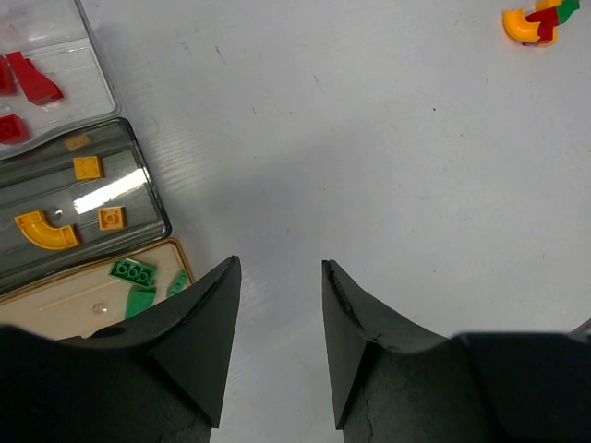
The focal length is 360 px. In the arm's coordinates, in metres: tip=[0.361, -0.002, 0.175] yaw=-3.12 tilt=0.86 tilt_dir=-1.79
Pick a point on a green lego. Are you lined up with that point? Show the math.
Green lego: pixel (130, 271)
Where the gripper would land if it went straight down: (236, 232)
Error right in the picture ≈ -0.084 m
Error up in the picture ≈ -0.028 m
Picture right, in the arm's axes = (cos(yaw), sin(yaw)) = (cos(-3.12), sin(-3.12)) = (-1.000, -0.022)
Picture up, in the arm's axes = (-sin(yaw), cos(yaw)) = (0.022, -1.000)
Move = error right * picture right + error up * picture up = -0.084 * (-1.000, -0.022) + (-0.028) * (0.022, -1.000) = (0.083, 0.030) m
Goal = tip + move = (0.361, -0.002) + (0.083, 0.030) = (0.444, 0.028) m
Length of the move = sqrt(0.083^2 + 0.030^2) = 0.088 m
Lined up (within 0.02 m)? 0.088 >= 0.02, so no
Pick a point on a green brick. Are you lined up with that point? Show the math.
Green brick: pixel (140, 299)
Where the gripper would land if it went straight down: (236, 232)
Error right in the picture ≈ -0.076 m
Error up in the picture ≈ -0.049 m
Picture right, in the arm's axes = (cos(yaw), sin(yaw)) = (cos(-3.12), sin(-3.12)) = (-1.000, -0.022)
Picture up, in the arm's axes = (-sin(yaw), cos(yaw)) = (0.022, -1.000)
Move = error right * picture right + error up * picture up = -0.076 * (-1.000, -0.022) + (-0.049) * (0.022, -1.000) = (0.075, 0.051) m
Goal = tip + move = (0.361, -0.002) + (0.075, 0.051) = (0.436, 0.049) m
Length of the move = sqrt(0.075^2 + 0.051^2) = 0.091 m
Lined up (within 0.02 m)? 0.091 >= 0.02, so no
